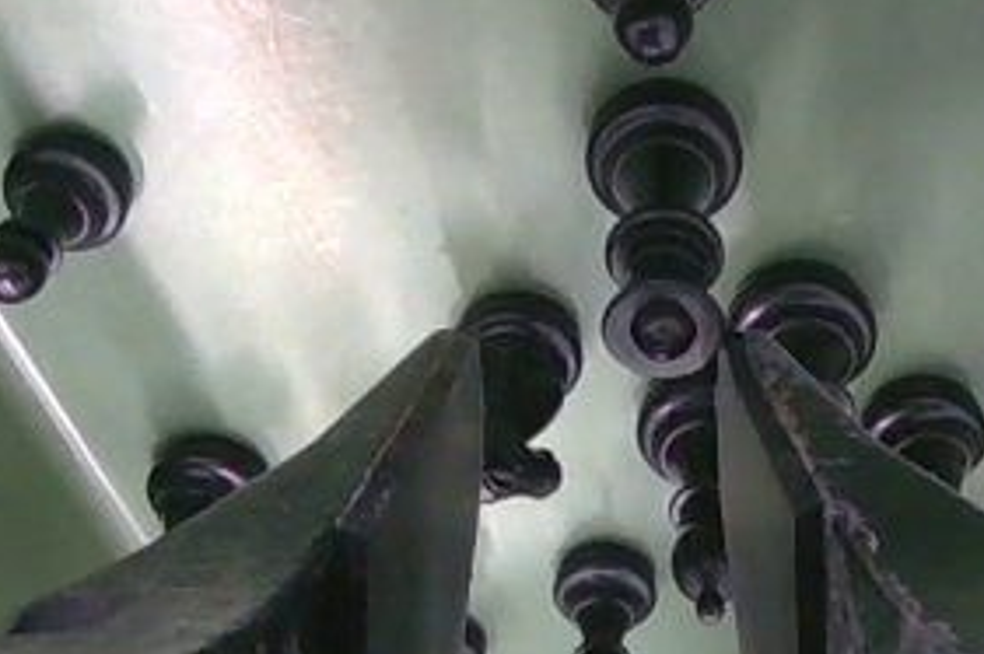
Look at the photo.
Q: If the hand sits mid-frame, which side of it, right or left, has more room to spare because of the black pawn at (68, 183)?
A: right
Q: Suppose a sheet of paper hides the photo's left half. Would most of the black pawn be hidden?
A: yes
